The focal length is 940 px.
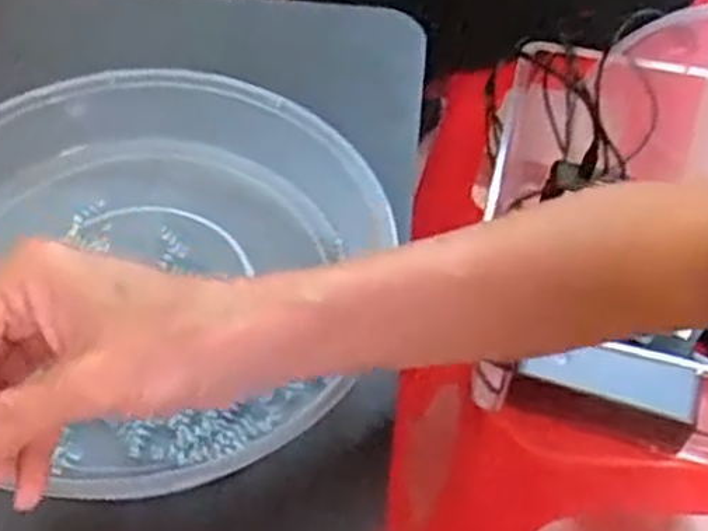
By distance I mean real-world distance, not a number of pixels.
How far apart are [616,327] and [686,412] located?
1.049ft

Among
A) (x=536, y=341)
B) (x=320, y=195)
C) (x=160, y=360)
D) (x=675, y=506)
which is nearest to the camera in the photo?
(x=160, y=360)

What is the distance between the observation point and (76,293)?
29.8 cm

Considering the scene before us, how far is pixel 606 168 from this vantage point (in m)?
0.826

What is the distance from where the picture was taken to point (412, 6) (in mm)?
1021

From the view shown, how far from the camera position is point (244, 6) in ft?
1.936

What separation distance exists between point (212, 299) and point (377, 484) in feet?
0.482

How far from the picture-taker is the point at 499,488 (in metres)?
0.773

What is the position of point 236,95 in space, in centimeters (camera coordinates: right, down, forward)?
(-6.1, -8.8, 48.5)

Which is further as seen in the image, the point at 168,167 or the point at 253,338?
the point at 168,167

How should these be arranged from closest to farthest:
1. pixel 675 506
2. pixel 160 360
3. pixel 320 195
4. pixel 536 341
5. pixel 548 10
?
pixel 160 360
pixel 536 341
pixel 320 195
pixel 675 506
pixel 548 10

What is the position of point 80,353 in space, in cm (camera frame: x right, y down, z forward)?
(-8.8, 2.8, 29.8)

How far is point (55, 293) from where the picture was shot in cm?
29.8

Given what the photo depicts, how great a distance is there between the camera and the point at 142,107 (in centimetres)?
48.6

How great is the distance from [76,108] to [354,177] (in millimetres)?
150

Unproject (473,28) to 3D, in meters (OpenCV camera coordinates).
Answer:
(0.129, -0.257, 1.037)

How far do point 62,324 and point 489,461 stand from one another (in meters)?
0.523

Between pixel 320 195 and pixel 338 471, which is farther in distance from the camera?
pixel 320 195

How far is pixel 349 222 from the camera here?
46.3 centimetres

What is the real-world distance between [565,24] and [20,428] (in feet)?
2.805

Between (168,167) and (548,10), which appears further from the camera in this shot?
(548,10)

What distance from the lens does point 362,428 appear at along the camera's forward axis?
0.413 m

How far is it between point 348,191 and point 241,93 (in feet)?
0.262
